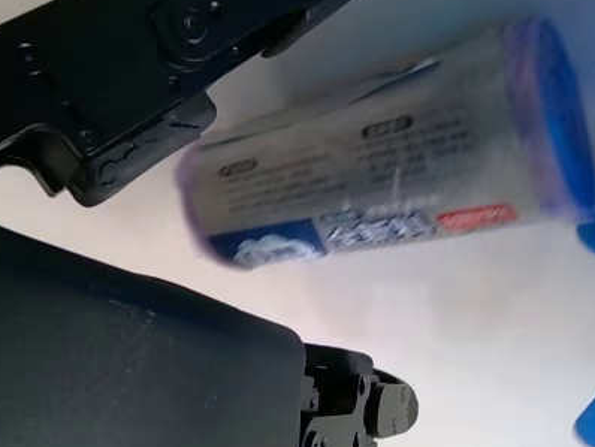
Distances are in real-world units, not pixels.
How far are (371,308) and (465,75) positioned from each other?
0.131m

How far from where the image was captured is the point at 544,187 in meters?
0.132

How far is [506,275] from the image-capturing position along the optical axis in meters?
0.211

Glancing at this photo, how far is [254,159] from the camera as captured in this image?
16.8 centimetres

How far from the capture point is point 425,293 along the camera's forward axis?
231 mm

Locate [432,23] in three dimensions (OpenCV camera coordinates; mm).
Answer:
(36, -54, 157)

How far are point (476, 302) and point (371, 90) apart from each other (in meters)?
0.108

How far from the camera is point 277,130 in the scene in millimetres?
167

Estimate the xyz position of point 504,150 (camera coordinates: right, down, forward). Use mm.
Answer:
(45, -16, 130)

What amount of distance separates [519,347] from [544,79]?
0.138m

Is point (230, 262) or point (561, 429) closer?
point (230, 262)

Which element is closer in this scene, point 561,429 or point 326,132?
point 326,132

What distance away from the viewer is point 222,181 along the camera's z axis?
175 mm

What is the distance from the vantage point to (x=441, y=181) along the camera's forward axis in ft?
0.457

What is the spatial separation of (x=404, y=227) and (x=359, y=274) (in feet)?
0.269

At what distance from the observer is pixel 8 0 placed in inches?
7.55

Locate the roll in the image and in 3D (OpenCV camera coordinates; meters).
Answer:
[389,174], at (0.022, -0.012, 0.145)

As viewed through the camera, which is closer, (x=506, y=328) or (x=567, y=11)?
(x=567, y=11)
